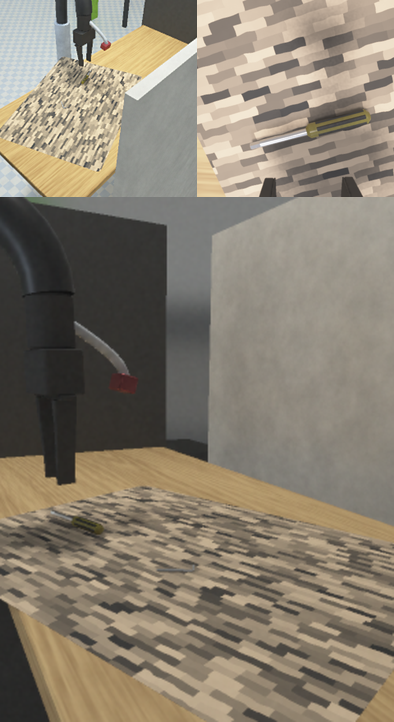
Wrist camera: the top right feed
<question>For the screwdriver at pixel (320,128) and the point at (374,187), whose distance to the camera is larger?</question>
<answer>The point at (374,187)</answer>
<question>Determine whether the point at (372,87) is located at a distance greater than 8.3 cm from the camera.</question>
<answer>Yes</answer>
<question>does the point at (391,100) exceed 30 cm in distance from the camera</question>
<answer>No</answer>
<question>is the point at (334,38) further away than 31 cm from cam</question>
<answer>No</answer>
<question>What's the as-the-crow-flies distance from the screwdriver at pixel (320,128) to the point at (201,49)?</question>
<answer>Approximately 12.6 cm</answer>
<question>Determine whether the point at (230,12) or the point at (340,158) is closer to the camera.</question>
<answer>The point at (230,12)</answer>
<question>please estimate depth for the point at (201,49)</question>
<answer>Approximately 17.6 cm</answer>
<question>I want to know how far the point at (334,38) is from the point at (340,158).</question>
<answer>Approximately 11.9 cm</answer>
